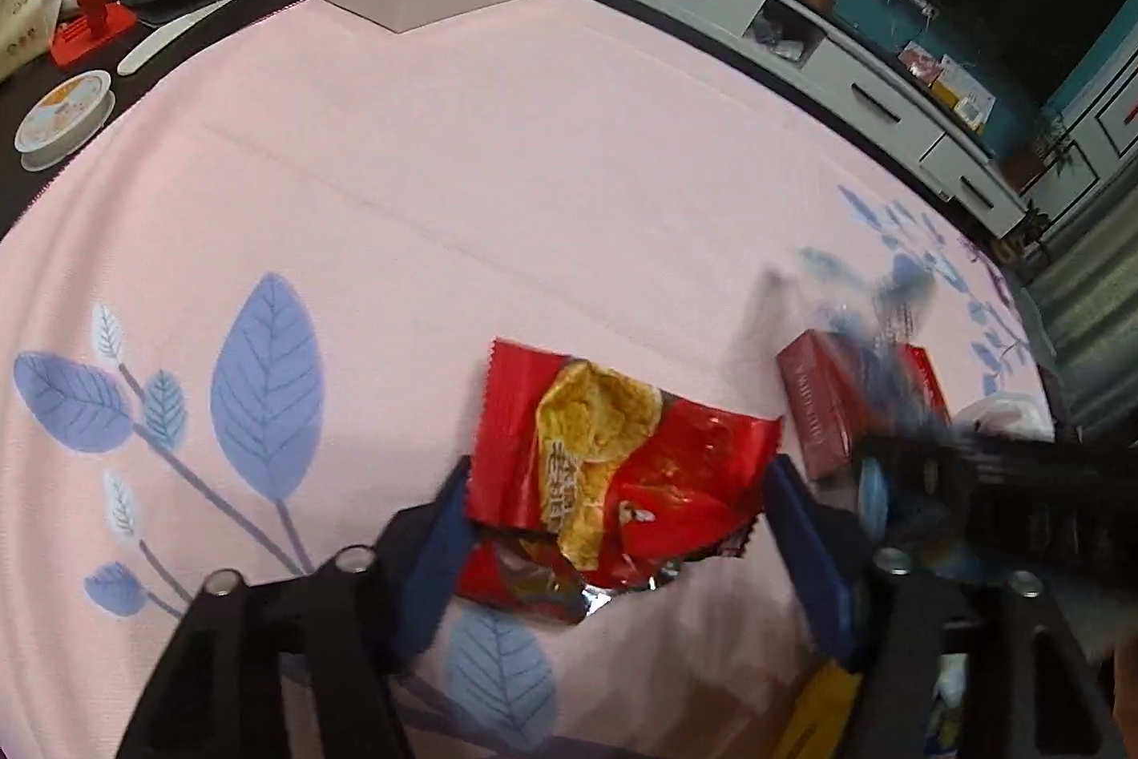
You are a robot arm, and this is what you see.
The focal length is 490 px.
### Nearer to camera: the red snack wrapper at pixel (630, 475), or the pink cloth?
red snack wrapper

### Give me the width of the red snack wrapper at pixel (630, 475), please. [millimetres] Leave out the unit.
47

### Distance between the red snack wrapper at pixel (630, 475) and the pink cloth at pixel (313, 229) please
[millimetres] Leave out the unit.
135

